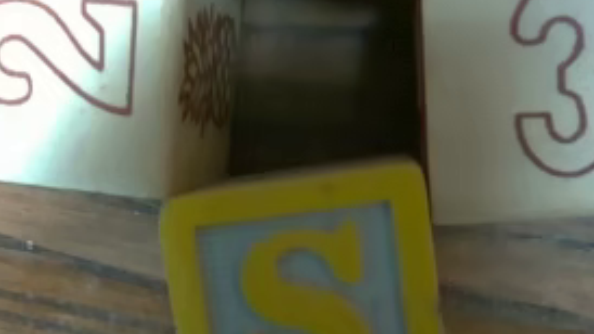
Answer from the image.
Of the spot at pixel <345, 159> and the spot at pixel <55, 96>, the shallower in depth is the spot at pixel <55, 96>.
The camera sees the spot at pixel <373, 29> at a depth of 10.5cm.
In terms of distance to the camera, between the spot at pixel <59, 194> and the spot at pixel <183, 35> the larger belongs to the spot at pixel <59, 194>.
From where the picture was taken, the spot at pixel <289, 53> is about 10.7cm away.
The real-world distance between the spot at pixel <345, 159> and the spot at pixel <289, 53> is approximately 1.8cm.
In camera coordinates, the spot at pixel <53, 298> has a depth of 11.5cm.
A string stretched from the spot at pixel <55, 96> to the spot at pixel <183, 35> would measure 1.6cm.
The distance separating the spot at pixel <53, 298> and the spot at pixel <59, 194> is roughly 1.7cm.
